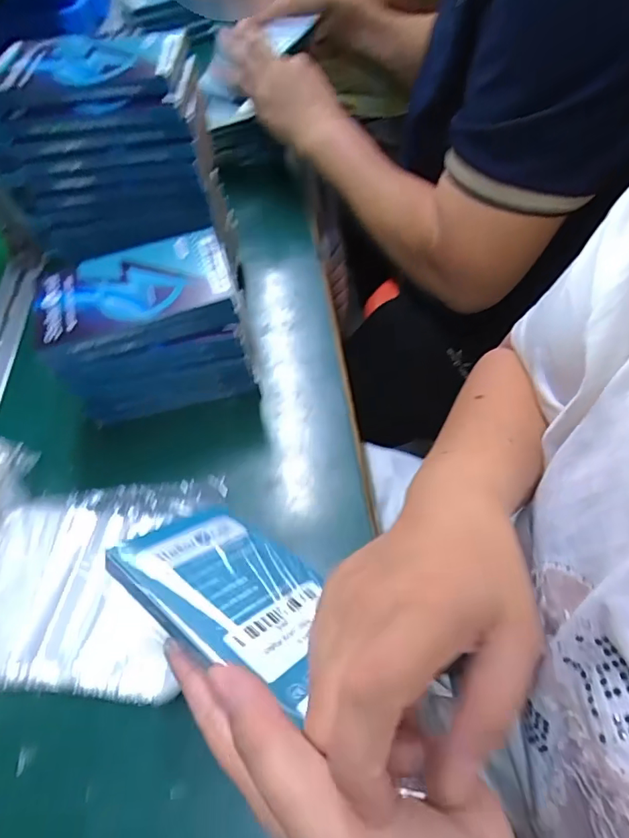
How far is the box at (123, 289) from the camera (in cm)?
35.5
